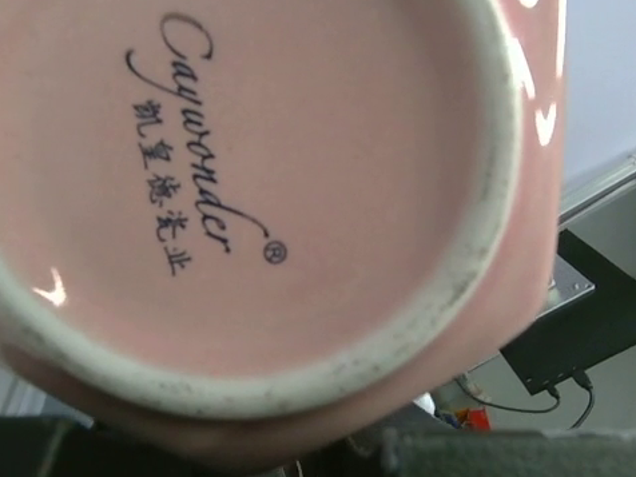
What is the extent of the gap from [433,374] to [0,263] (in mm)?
54

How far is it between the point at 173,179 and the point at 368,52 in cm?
2.9

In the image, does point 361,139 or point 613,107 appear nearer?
point 361,139

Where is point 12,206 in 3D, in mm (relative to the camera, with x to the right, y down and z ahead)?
(-37, -4, 62)

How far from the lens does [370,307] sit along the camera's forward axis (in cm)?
6.2

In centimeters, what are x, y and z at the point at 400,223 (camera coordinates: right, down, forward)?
(1.0, -0.2, 6.3)

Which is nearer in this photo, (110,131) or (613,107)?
(110,131)

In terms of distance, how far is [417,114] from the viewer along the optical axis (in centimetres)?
6.3

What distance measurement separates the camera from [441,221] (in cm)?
6.2

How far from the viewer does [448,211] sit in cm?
6.1

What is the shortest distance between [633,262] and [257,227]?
10.417 ft

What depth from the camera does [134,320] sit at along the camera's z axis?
0.203 feet

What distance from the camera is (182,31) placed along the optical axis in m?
0.065

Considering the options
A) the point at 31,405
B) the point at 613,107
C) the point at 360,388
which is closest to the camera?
the point at 360,388

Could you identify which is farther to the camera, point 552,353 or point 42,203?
point 552,353

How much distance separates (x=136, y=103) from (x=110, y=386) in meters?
0.034

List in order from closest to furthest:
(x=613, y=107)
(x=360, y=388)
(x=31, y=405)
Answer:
(x=360, y=388) → (x=31, y=405) → (x=613, y=107)

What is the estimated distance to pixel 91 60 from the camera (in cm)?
6.5

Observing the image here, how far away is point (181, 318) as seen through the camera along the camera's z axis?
0.062 meters

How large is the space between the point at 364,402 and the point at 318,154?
0.030m

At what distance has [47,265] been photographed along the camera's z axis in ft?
0.204

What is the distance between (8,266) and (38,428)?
0.101ft

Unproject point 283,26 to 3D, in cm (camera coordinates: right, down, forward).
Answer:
(-0.4, -2.7, 6.4)
